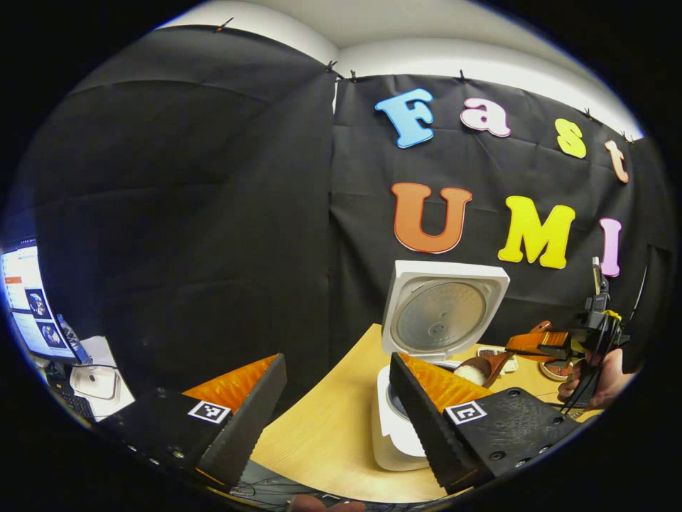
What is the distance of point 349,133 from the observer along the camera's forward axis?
2.835 feet

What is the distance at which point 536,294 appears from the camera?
64.9 centimetres

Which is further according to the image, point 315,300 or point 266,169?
point 315,300

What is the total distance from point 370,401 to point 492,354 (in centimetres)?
44.5

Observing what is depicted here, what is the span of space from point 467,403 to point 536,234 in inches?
35.83

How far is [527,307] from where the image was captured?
0.67 meters

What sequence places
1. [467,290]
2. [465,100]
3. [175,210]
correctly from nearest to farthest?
[467,290]
[175,210]
[465,100]

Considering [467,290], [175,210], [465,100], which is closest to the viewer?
[467,290]

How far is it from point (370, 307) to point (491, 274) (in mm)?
666

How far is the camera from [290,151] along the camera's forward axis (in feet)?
2.35

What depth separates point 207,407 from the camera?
61mm

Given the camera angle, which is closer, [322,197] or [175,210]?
[175,210]

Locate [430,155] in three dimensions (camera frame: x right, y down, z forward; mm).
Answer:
(359, -464, 787)

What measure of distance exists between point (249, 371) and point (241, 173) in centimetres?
65.9

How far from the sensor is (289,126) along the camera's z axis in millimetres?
687

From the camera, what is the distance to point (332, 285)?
0.98 metres

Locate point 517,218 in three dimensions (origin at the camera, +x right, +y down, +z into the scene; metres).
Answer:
(0.669, -0.163, 0.662)

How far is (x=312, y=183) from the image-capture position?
826mm

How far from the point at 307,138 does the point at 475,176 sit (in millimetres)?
670

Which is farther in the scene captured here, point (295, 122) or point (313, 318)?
point (313, 318)

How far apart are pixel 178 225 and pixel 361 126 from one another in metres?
0.85

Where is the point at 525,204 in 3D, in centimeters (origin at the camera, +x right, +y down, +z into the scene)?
(70.0, -22.6, 63.3)

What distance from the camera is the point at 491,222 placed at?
72.2 cm
